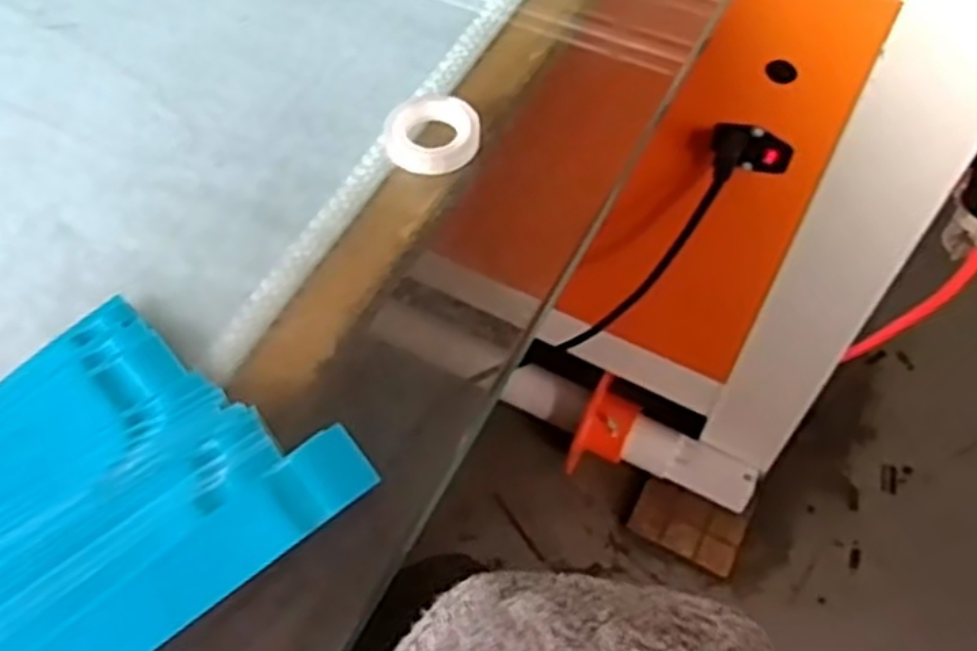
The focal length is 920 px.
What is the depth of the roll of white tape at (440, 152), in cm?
42.4
